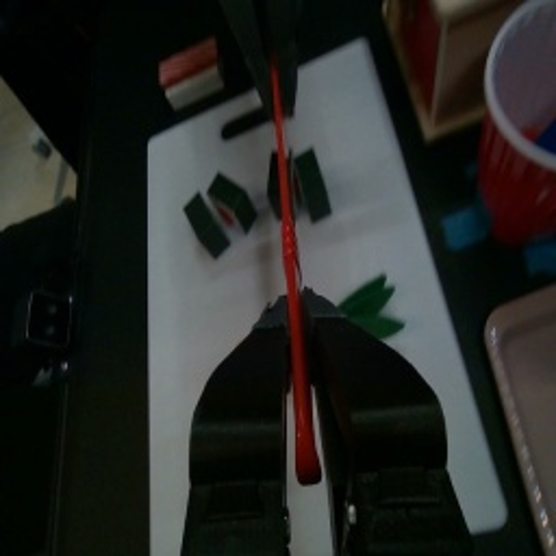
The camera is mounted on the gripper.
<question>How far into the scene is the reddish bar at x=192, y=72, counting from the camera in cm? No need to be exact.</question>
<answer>40 cm</answer>
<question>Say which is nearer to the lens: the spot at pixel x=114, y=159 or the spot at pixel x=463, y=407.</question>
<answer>The spot at pixel x=463, y=407</answer>
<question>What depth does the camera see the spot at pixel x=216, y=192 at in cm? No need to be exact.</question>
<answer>32 cm</answer>
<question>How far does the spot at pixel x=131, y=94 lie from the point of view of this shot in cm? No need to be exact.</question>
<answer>46 cm</answer>
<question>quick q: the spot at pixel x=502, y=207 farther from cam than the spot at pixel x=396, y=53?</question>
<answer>Nope</answer>
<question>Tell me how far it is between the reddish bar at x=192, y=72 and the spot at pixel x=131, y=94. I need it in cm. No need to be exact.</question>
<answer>12 cm</answer>
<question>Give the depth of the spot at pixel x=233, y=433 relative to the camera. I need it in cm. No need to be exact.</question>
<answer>7 cm</answer>
